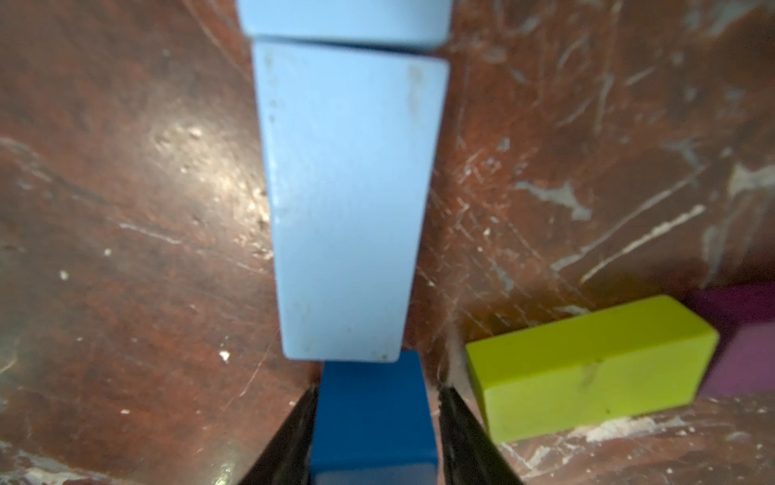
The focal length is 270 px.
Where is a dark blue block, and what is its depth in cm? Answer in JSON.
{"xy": [372, 419], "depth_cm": 6.8}
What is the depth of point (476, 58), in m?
0.052
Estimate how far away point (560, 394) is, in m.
0.077
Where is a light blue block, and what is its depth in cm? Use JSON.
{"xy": [344, 201], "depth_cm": 4.9}
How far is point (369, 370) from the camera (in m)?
0.079
